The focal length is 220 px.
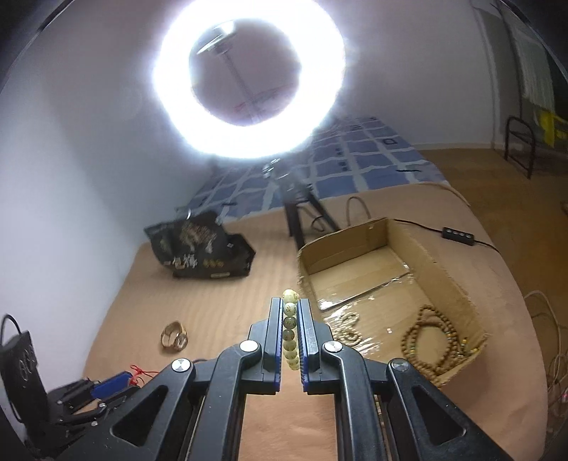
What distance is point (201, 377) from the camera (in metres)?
0.064

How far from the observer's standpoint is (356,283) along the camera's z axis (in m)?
0.326

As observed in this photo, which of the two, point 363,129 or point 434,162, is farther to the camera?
point 434,162

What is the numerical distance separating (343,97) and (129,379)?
1631 millimetres

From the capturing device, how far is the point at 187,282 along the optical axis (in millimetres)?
470

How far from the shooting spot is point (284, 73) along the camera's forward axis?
202 mm

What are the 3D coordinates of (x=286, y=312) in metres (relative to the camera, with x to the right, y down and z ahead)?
(0.000, 0.036, 0.116)

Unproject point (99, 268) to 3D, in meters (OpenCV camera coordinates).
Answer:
(-0.580, 0.071, 0.491)

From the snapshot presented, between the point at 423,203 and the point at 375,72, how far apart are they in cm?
124.3

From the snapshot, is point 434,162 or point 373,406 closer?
point 373,406

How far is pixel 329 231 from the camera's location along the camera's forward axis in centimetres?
45.1

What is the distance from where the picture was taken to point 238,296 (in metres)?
0.392

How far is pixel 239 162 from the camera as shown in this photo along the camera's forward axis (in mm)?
1103

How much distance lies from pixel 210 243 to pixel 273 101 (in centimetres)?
27.3

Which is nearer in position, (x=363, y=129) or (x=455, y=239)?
(x=455, y=239)

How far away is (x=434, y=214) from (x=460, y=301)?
0.257 metres

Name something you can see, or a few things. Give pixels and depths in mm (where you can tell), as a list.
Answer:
- cardboard box (426, 255): 254 mm
- brown bead necklace (431, 337)
- cable switch (458, 236)
- cream bead bracelet (290, 326)

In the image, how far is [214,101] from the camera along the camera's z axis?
0.854 ft
